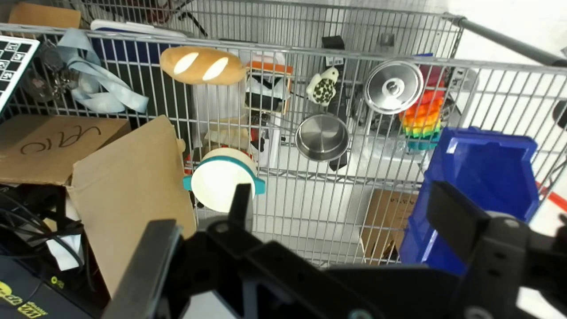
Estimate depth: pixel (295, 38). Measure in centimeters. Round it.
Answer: Around 115 cm.
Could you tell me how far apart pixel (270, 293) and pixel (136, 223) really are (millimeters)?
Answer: Around 575 mm.
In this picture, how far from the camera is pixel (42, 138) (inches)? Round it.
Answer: Around 22 in.
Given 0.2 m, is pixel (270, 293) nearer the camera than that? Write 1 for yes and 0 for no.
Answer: 1
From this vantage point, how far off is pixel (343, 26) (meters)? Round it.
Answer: Around 1.11 m.
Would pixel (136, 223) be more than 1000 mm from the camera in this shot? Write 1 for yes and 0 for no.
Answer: 0
